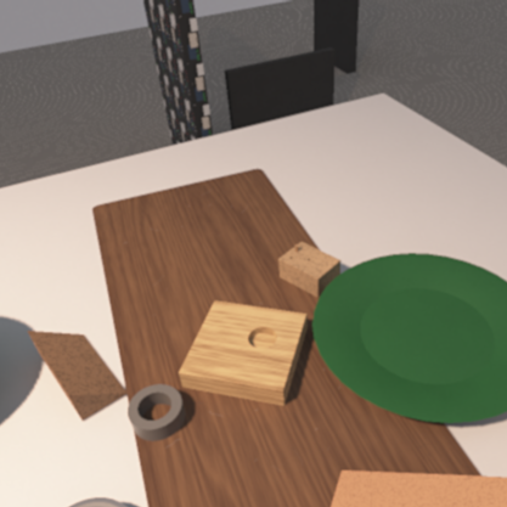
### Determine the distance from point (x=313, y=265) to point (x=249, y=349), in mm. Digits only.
141

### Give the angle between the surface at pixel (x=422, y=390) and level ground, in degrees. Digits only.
17

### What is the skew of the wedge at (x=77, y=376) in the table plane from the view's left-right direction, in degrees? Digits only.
53

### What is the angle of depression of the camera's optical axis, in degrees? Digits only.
38

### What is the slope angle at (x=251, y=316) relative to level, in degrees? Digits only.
0

